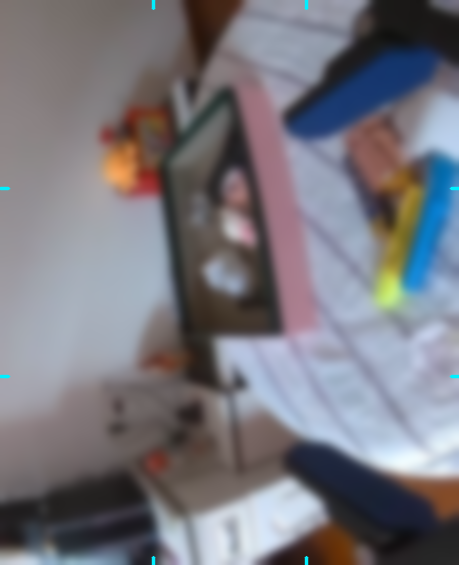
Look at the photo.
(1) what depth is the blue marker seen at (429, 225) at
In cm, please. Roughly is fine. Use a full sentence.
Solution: The blue marker seen at (429, 225) appears at a camera distance of 23 centimetres.
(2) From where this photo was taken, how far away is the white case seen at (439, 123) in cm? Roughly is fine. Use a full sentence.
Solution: The white case seen at (439, 123) is at a depth of 19 centimetres.
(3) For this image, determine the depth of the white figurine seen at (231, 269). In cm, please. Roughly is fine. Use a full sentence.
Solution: The distance from the camera to the white figurine seen at (231, 269) is 43 centimetres.
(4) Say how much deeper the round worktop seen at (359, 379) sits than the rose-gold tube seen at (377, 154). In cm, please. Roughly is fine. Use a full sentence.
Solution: The round worktop seen at (359, 379) is farther from the camera than the rose-gold tube seen at (377, 154) by 8 centimetres.
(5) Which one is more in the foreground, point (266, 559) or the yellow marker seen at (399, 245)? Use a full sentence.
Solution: Between point (266, 559) and the yellow marker seen at (399, 245), the one more in the foreground is the yellow marker seen at (399, 245).
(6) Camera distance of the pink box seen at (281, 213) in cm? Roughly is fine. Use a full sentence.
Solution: The estimated depth of the pink box seen at (281, 213) from the camera is 37 centimetres.
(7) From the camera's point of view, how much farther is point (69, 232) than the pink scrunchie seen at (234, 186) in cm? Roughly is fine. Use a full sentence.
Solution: The distance from the camera to point (69, 232) exceeds that to the pink scrunchie seen at (234, 186) by 90 centimetres.
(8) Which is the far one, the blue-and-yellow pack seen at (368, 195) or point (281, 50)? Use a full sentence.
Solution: Looking at the blue-and-yellow pack seen at (368, 195) and point (281, 50), the one further back is point (281, 50).
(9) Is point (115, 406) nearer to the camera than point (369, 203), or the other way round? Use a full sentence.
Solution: Comparing point (369, 203) with point (115, 406), the nearer to the camera is point (369, 203).
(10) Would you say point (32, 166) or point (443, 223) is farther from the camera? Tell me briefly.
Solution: For point (32, 166) versus point (443, 223), the deeper object is point (32, 166).
